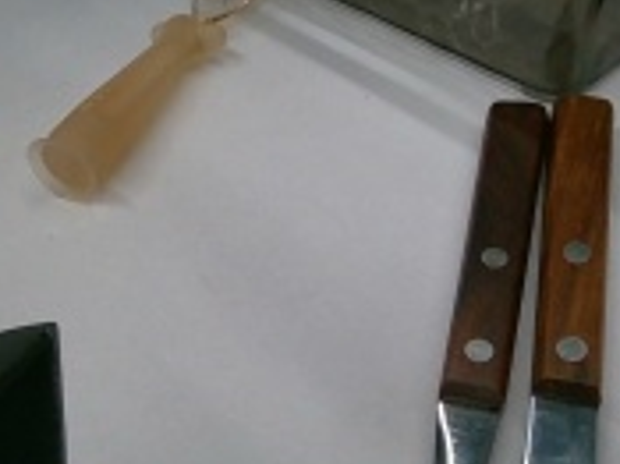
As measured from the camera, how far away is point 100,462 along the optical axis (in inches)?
6.05

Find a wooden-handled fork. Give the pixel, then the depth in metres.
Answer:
(462, 412), 0.151 metres

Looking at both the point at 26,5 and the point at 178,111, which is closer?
the point at 178,111

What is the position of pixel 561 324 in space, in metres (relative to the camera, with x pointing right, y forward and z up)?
(0.052, 0.161, -0.019)

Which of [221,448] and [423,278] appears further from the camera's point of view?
[423,278]

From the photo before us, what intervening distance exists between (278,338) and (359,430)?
0.03m

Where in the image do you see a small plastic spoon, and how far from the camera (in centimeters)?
[136, 83], 23.1 centimeters

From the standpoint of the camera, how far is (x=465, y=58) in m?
0.24

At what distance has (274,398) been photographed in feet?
0.53

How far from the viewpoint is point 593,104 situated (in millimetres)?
210

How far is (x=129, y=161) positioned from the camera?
0.23 m

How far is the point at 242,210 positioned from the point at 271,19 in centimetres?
9.7

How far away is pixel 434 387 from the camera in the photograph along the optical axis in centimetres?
16.1

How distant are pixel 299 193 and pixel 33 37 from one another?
134mm

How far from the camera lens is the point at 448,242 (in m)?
0.19

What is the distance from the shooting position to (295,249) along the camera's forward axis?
19.4 centimetres

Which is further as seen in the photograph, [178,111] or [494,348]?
[178,111]

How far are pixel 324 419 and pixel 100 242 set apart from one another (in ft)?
0.26

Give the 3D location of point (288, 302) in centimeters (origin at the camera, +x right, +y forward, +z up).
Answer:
(-0.5, 18.1, -1.7)
